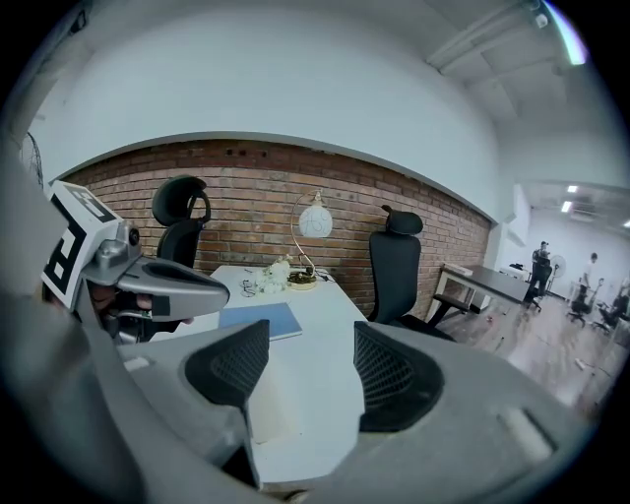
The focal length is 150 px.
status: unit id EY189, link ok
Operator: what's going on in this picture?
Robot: a gripper is held over a white table with a lamp, some flowers and a blue flat item on it, with office chairs and a brick wall behind and a couple of people off to the right.
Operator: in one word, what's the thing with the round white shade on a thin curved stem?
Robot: lamp
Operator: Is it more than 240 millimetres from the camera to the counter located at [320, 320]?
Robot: Yes.
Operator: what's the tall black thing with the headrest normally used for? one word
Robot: sitting
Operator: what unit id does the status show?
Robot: it's EY189
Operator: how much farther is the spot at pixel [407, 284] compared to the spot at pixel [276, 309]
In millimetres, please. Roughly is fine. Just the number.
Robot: 381
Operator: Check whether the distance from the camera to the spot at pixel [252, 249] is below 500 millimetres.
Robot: No.
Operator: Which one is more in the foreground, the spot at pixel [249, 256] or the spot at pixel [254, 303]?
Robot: spot at pixel [254, 303]
